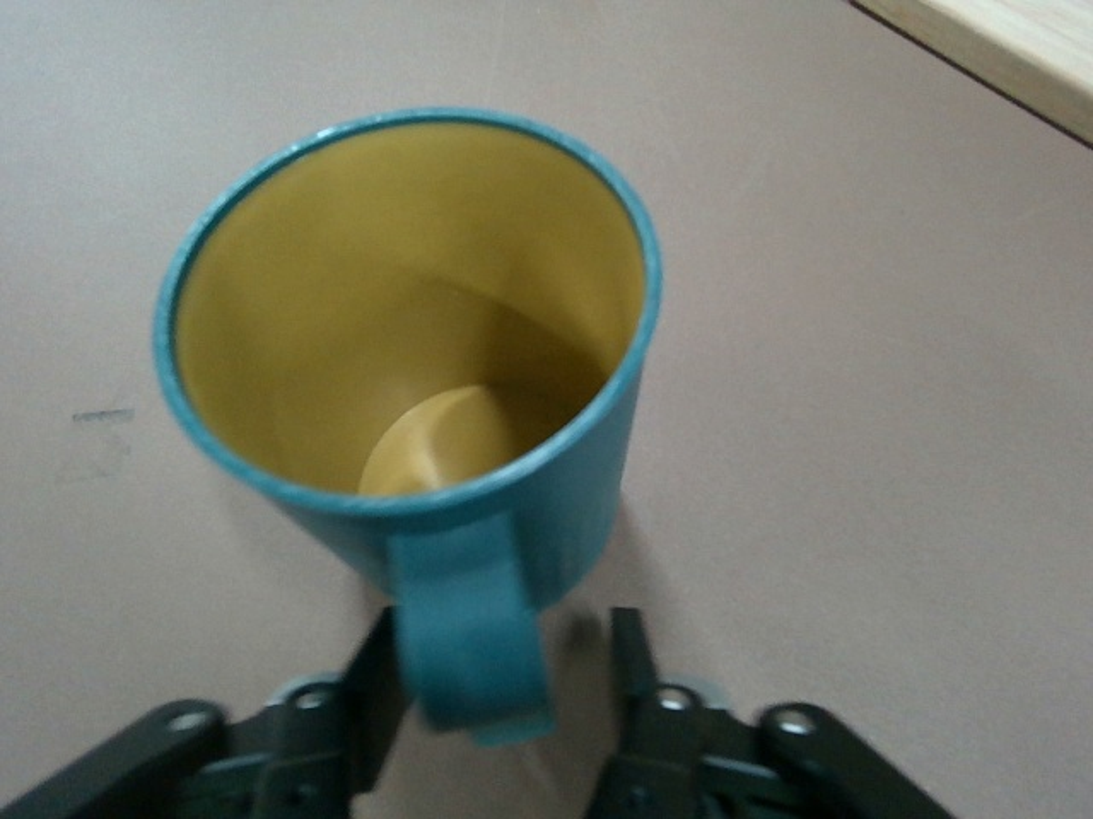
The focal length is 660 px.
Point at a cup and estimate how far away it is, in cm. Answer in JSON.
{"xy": [407, 316], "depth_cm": 16.6}
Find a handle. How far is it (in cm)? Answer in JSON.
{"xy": [472, 664], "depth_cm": 8.8}
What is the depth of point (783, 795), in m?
0.101
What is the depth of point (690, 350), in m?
0.213
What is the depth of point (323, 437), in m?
0.166
